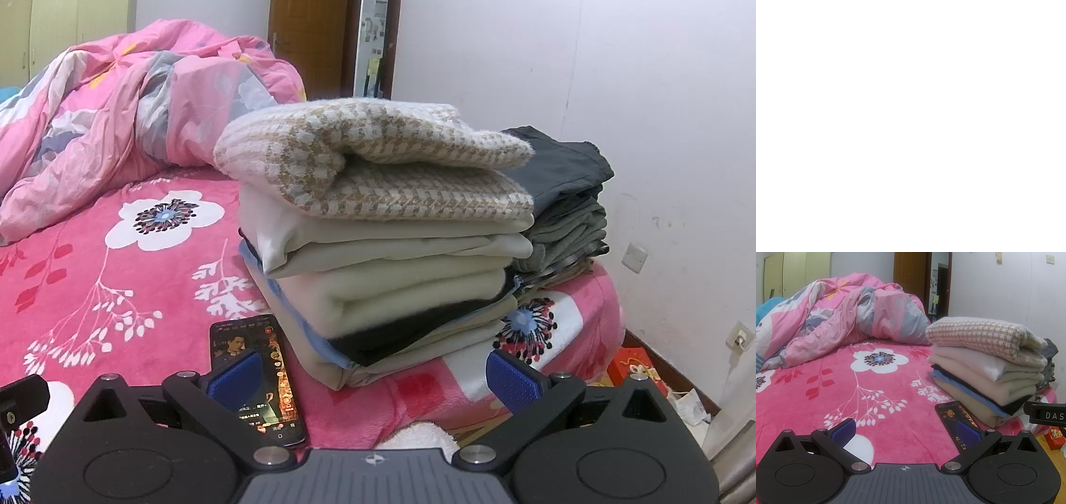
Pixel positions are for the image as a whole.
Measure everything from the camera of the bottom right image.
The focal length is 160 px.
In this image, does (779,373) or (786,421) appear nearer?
(786,421)

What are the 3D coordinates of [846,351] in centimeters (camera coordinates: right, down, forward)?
(-29.1, -12.2, 66.6)

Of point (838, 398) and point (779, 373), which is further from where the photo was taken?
point (779, 373)

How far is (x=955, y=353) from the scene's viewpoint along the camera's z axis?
36.3cm

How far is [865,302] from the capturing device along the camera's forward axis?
0.721m

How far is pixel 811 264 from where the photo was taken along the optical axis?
1.348 m

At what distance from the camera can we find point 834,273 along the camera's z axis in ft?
5.980

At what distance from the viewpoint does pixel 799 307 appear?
0.595 m

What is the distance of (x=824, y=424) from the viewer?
0.991 ft

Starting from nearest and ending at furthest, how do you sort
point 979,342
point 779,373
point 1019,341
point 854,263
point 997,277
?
point 1019,341 < point 979,342 < point 779,373 < point 997,277 < point 854,263

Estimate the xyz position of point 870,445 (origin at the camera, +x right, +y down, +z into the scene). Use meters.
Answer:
(-0.076, 0.126, 0.270)

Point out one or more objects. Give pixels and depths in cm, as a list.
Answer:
- rumpled pink quilt [842, 322]: 68.4 cm
- bed [884, 392]: 42.6 cm

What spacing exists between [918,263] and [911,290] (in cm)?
56.7

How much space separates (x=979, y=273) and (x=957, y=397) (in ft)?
5.639

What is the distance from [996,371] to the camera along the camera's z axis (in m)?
0.248

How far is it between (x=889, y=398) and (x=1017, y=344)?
1.046 ft

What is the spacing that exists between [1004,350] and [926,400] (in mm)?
232

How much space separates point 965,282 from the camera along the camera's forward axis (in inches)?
64.07
